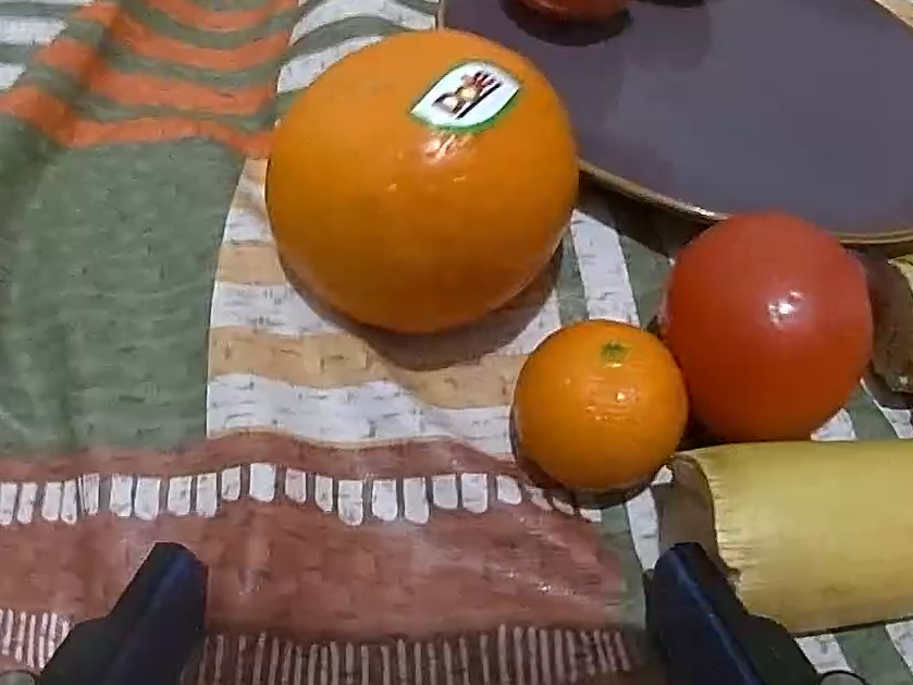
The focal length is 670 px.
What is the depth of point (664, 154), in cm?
17.1
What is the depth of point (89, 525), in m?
0.120
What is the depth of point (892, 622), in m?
0.101
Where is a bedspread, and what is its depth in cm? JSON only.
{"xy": [4, 337], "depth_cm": 14.2}
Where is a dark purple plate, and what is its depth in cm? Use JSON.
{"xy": [772, 86], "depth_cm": 19.3}
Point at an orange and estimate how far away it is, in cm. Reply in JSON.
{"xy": [421, 174], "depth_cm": 11.2}
